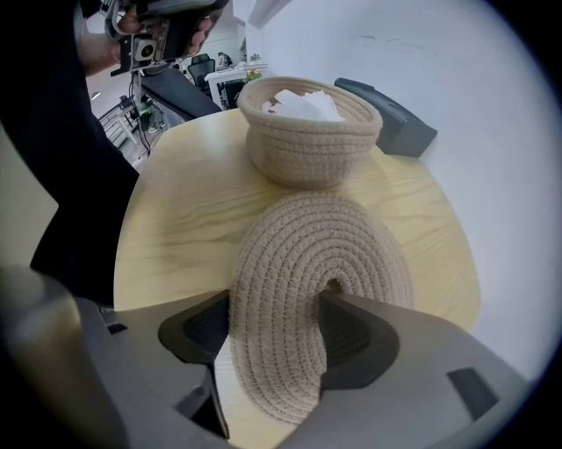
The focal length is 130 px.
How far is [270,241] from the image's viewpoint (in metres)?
0.100

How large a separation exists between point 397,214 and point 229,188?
0.736 ft

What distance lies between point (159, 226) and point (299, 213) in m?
0.169

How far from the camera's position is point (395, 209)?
0.491 ft

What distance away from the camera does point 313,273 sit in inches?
3.75

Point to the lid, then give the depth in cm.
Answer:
(324, 245), 10.1 cm

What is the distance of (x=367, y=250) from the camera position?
9.9 centimetres

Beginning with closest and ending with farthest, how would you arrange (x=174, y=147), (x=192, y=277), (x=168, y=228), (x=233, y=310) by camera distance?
(x=233, y=310) → (x=192, y=277) → (x=168, y=228) → (x=174, y=147)

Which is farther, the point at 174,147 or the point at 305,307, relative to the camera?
the point at 174,147

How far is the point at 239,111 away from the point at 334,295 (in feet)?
1.283

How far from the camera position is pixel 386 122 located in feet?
0.542

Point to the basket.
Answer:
[308, 150]

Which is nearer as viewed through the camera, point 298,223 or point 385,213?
point 298,223

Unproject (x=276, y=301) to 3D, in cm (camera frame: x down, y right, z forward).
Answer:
(5.4, -0.3, 8.6)

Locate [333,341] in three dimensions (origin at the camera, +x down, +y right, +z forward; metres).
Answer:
(0.072, 0.033, 0.063)

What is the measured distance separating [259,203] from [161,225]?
5.05 inches

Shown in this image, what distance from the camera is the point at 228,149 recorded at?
189 mm

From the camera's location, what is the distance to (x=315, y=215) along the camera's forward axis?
0.350 feet

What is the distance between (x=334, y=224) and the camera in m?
0.105
